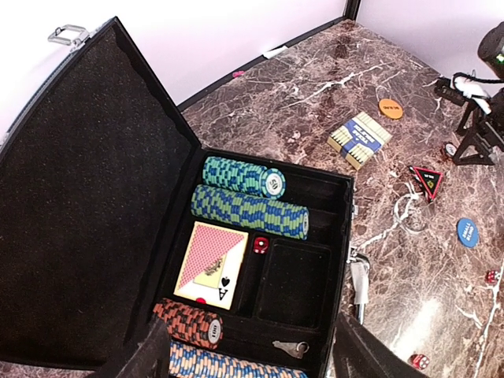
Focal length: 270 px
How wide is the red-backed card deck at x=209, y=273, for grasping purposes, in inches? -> 2.5 in
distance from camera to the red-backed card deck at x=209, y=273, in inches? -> 11.4 in
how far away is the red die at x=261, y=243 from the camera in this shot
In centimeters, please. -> 31.1 cm
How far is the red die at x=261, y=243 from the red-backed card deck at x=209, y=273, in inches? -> 2.8 in
